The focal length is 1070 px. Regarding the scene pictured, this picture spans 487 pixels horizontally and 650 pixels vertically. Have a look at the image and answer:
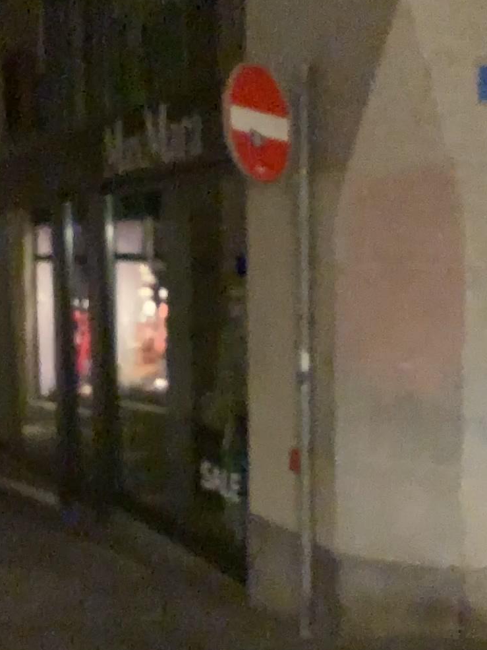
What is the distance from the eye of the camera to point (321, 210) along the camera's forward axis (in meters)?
4.92

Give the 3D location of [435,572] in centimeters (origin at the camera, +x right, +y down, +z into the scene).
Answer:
(85, 110, 475)

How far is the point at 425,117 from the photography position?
4.54 metres

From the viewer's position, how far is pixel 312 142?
16.5ft

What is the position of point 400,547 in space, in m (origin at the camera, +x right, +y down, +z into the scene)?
(0.71, 1.00, 4.80)

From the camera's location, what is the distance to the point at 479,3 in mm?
4594

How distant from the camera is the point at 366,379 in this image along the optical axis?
4.87m

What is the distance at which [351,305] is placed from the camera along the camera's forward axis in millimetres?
4885

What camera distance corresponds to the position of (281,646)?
4826 millimetres

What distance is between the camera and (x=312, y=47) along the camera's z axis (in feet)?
16.2

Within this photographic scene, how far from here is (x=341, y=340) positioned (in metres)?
4.92
